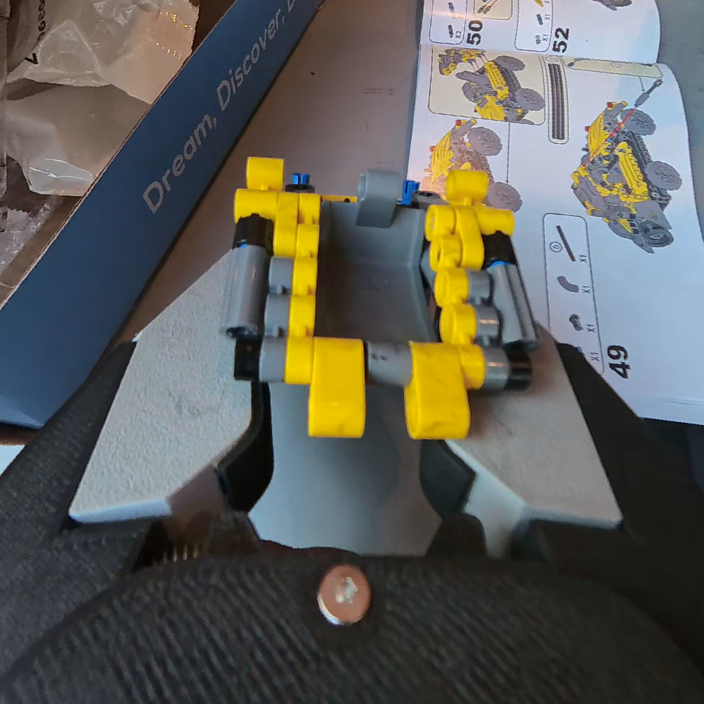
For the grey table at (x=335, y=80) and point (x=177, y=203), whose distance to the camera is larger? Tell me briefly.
The grey table at (x=335, y=80) is farther.

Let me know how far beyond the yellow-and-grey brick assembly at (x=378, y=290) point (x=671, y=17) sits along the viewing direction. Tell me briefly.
Roughly 12.9 cm farther from the camera.

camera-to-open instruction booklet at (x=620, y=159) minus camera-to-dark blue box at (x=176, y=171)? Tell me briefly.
The gap is 3.5 cm.

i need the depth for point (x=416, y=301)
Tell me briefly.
10.1 cm, roughly.

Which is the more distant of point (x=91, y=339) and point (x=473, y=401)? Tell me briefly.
Point (x=91, y=339).

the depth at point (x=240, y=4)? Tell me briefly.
Roughly 15.5 cm from the viewpoint.

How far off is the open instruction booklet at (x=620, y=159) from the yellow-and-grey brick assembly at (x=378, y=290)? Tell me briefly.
It's about 16.9 cm.

